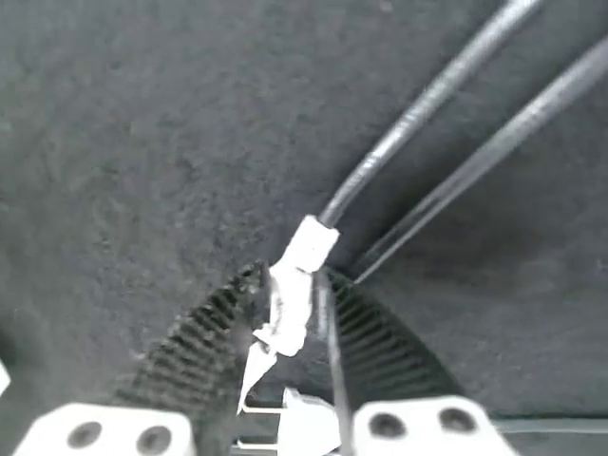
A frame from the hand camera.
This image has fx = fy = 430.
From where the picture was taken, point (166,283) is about 12.7 cm away.
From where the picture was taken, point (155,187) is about 10.8 cm away.
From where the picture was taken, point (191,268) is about 12.3 cm away.
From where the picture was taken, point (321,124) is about 9.7 cm away.
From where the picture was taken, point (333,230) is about 11.1 cm away.
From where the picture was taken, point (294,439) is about 15.7 cm away.
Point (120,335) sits 14.0 cm from the camera.
